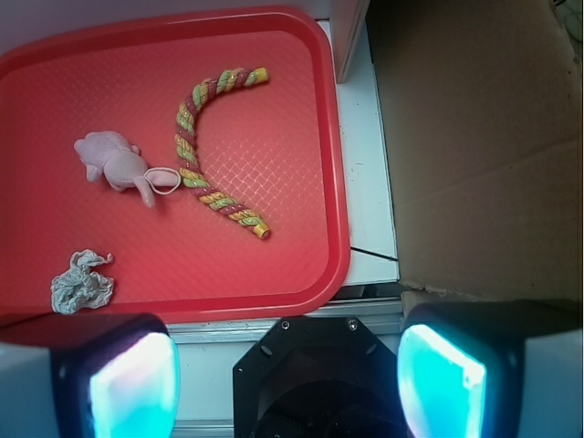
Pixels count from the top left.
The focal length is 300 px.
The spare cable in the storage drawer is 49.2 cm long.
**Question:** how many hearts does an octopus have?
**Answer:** An octopus has three hearts.

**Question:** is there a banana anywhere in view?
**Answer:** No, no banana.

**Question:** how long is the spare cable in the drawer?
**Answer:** 49.2 cm

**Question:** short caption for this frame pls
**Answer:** Gripper near a red tray of small items

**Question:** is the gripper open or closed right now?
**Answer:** The gripper is open, with a wide gap between its fingers.

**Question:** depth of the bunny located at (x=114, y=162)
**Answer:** 10.6 inches

